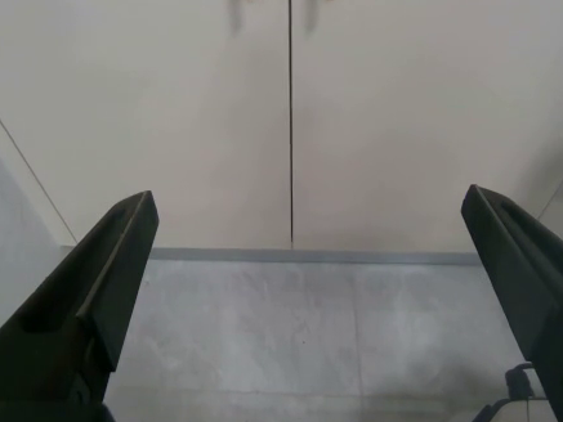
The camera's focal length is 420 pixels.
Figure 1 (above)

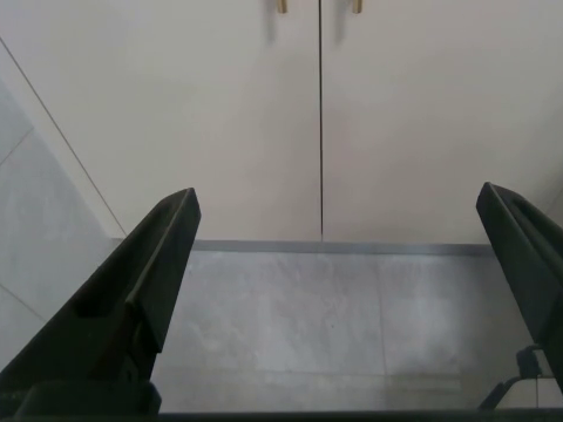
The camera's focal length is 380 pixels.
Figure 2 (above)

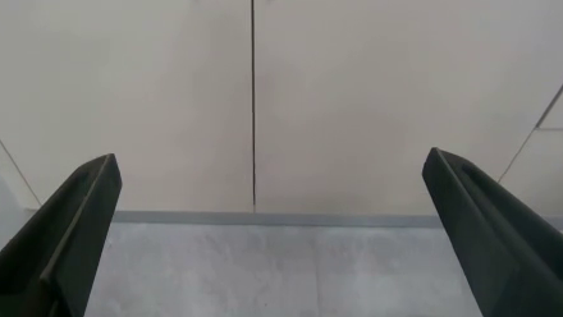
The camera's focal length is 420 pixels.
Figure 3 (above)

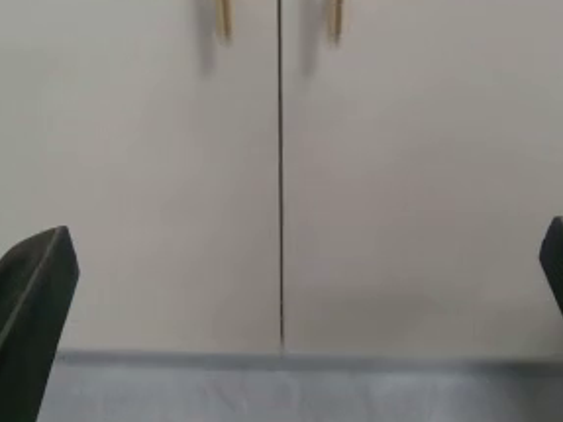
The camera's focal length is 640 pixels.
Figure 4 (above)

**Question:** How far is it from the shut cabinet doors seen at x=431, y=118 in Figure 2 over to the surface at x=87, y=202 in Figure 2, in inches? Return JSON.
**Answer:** {"value_in": 23.5}

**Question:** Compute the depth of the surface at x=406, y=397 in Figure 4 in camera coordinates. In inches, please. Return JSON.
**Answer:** {"value_in": 33.9}

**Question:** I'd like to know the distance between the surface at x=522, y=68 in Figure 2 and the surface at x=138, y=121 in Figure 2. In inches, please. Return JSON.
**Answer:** {"value_in": 20.7}

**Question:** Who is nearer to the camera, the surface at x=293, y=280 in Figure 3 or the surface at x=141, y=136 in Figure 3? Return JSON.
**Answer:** {"value": "surface at x=141, y=136 in Figure 3"}

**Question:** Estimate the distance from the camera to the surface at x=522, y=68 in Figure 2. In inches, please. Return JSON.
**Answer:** {"value_in": 18.0}

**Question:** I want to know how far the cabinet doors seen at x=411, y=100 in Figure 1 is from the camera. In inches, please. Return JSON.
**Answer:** {"value_in": 20.7}

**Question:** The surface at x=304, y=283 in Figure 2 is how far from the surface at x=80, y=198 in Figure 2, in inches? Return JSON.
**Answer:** {"value_in": 17.6}

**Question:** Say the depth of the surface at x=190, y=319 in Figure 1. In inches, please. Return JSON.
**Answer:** {"value_in": 29.8}

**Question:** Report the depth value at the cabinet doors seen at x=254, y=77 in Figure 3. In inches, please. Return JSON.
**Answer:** {"value_in": 21.6}

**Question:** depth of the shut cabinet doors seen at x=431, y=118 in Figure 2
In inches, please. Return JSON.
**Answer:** {"value_in": 20.5}

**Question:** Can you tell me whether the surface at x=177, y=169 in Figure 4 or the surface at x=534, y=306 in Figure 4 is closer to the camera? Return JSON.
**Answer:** {"value": "surface at x=177, y=169 in Figure 4"}

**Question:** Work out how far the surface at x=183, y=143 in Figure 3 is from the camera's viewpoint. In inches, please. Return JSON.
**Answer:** {"value_in": 24.6}

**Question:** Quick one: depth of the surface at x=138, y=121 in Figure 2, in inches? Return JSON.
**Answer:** {"value_in": 22.4}

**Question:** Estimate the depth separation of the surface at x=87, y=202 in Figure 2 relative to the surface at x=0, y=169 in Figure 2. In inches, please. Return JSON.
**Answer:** {"value_in": 6.5}

